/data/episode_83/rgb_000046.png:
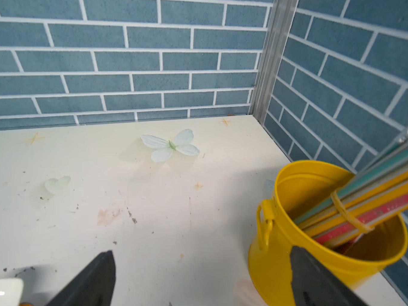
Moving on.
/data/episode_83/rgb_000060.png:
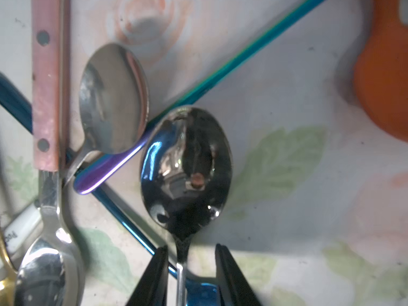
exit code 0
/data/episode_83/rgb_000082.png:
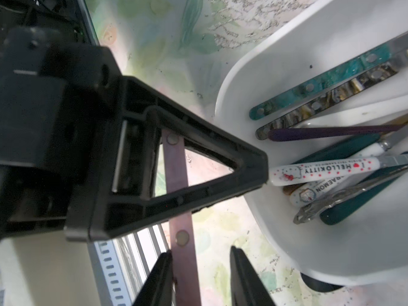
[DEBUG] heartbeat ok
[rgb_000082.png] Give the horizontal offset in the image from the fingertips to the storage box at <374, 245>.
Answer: right by 13.6 cm
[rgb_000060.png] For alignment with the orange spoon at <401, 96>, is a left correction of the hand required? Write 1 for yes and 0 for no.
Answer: 0
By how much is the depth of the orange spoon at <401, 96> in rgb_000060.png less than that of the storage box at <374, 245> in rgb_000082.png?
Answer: 7.7 cm
